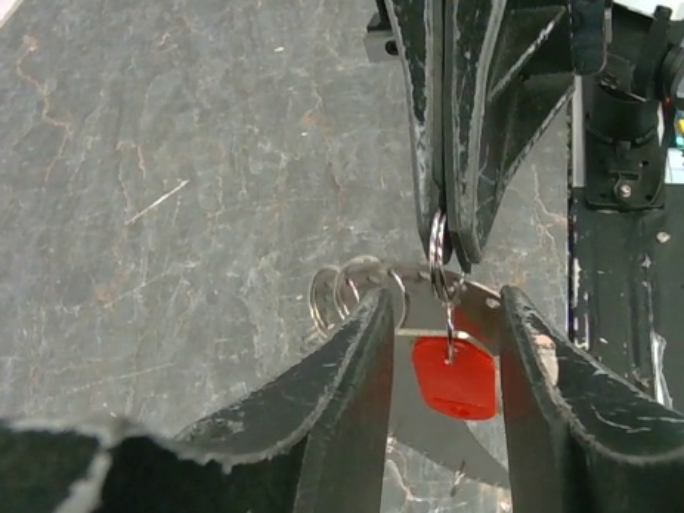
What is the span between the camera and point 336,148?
64.0 centimetres

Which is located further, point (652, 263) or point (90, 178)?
point (90, 178)

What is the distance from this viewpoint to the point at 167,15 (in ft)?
2.680

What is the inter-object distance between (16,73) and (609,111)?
2.207ft

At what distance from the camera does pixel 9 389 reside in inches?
22.29

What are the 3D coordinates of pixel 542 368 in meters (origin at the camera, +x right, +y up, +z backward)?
(0.030, -0.017, -0.093)

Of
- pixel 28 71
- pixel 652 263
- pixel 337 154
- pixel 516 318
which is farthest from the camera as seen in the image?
pixel 28 71

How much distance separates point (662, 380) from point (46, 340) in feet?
1.636

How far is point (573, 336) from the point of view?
484mm

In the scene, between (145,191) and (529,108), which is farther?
(145,191)

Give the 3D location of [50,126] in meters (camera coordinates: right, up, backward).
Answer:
(-0.307, 0.141, -0.737)

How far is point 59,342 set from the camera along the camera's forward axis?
581 mm

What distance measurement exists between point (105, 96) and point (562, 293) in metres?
0.542

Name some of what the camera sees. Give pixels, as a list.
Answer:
- small metal ring [438,235]
- red-headed key [454,376]

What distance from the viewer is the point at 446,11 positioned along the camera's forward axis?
0.141 metres

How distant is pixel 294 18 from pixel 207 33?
0.344 feet

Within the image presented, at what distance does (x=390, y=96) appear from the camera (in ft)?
2.189

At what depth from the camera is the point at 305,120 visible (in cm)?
67.2
